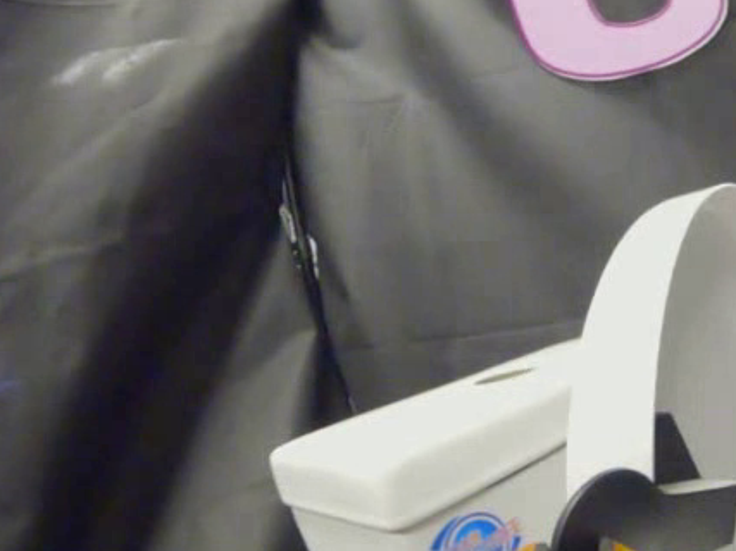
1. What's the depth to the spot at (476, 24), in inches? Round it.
Depth: 27 in.
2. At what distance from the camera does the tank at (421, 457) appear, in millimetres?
Looks like 254 mm.
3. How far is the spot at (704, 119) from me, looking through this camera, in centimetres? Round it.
About 54 cm.
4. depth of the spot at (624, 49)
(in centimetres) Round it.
59 cm or so.
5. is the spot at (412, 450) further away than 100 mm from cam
Yep
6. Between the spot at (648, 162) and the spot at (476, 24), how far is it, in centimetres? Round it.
Looks like 32 cm.
